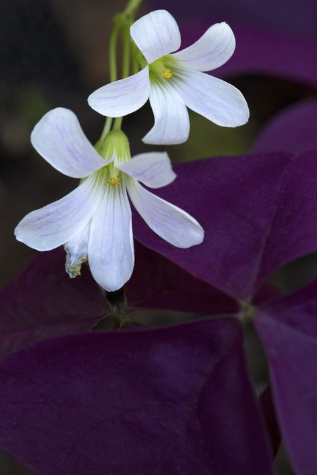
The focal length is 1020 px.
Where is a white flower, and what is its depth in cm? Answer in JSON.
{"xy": [101, 201], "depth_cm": 13.9}
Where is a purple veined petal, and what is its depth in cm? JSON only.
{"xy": [112, 240], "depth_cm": 13.4}
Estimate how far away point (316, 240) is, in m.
0.12
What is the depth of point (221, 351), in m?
0.13
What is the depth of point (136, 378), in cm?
12.9
